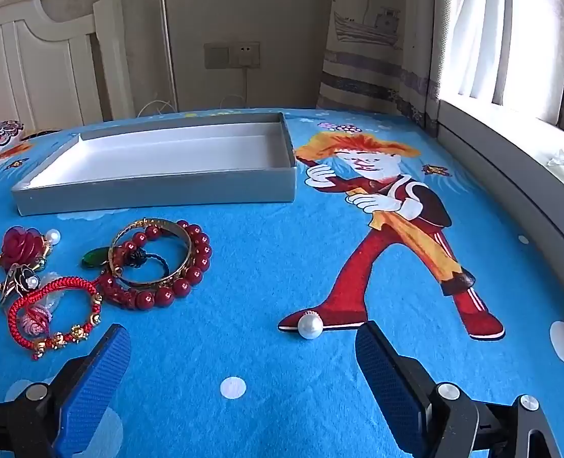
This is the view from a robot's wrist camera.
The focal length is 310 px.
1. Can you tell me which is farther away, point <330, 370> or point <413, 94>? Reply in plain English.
Point <413, 94>, I'd say.
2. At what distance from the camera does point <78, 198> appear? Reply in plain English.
It's 0.250 meters away.
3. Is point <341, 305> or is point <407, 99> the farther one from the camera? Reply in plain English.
Point <407, 99> is farther.
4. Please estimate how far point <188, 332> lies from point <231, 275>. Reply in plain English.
Around 0.051 meters, point to point.
